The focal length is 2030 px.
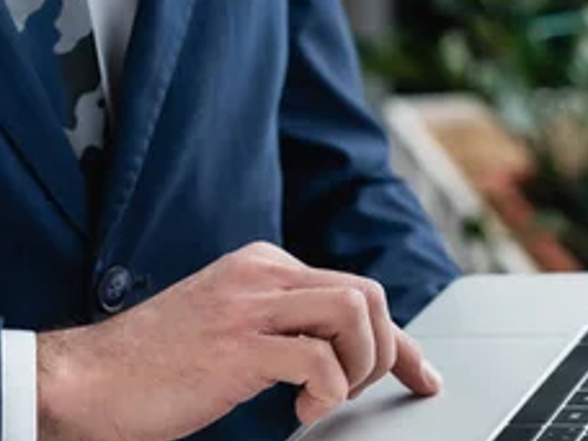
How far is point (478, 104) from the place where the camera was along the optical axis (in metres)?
3.49

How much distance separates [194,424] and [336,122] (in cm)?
40

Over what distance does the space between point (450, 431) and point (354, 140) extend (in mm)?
348

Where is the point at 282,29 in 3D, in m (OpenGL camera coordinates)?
(-0.01, 0.12, -1.28)

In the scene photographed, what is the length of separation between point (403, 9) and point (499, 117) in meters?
1.84

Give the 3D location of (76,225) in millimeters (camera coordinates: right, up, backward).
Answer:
(-120, -3, -1126)

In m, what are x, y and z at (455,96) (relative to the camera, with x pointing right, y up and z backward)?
(0.30, 0.23, -3.79)

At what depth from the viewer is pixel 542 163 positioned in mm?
2983

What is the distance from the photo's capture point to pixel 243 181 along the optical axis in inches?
48.8

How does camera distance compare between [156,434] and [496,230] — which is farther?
[496,230]

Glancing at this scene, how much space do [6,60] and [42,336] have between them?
145mm

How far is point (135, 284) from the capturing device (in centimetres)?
115

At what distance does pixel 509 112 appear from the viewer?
2869mm

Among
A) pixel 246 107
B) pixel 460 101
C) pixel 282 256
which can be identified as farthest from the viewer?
pixel 460 101

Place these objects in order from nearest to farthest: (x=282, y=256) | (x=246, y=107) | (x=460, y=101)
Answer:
(x=282, y=256)
(x=246, y=107)
(x=460, y=101)

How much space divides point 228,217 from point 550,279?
0.23 m

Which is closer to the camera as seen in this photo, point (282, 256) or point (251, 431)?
point (282, 256)

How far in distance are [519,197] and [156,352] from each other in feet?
6.74

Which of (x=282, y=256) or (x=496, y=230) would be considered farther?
(x=496, y=230)

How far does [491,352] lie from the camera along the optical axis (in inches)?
47.9

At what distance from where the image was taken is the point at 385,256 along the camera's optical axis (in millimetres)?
1358

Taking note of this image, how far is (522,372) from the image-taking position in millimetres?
1186

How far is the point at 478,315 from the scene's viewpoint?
128 cm
